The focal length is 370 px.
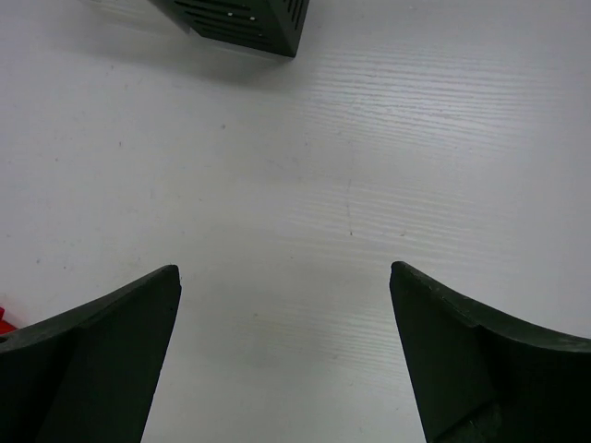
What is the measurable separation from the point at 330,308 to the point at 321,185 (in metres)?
0.093

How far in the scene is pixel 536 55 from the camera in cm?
23.6

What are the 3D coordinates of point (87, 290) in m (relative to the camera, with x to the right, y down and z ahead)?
(-0.180, 0.057, 0.310)

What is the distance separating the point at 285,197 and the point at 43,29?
23.6 cm

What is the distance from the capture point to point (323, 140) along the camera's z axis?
0.264m

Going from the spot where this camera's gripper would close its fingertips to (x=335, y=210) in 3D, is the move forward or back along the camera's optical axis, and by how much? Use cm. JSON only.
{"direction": "forward", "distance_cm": 11.9}

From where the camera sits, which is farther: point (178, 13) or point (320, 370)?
point (320, 370)

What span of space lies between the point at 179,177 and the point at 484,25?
240 mm

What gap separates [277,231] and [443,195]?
12.2cm

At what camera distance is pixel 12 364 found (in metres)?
0.062

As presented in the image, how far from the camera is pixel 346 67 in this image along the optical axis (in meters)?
0.255

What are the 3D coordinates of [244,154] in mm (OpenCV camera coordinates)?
(-40, -52, 274)

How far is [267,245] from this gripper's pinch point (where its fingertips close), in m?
0.132

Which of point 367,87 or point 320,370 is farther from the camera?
point 320,370

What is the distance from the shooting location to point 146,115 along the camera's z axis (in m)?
0.282

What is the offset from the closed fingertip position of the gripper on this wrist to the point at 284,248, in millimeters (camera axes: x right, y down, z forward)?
(-4, -1, 129)

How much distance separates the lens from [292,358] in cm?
28.8

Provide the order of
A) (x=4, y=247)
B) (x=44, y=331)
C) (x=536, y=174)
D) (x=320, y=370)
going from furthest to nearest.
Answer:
(x=4, y=247) → (x=320, y=370) → (x=536, y=174) → (x=44, y=331)

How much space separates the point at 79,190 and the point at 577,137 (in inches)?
14.62

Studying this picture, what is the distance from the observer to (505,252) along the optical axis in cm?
25.4

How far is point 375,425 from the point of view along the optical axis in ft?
0.931

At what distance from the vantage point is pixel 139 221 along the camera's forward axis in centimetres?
29.4

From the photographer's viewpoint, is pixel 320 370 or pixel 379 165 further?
pixel 320 370

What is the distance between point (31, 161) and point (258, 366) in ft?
0.835

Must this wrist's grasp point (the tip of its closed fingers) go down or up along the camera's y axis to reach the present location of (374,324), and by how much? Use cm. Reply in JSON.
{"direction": "down", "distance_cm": 5.6}

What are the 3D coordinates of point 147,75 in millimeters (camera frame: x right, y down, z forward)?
(-115, -115, 278)

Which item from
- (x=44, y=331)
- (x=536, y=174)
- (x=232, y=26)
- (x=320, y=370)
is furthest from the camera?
(x=320, y=370)
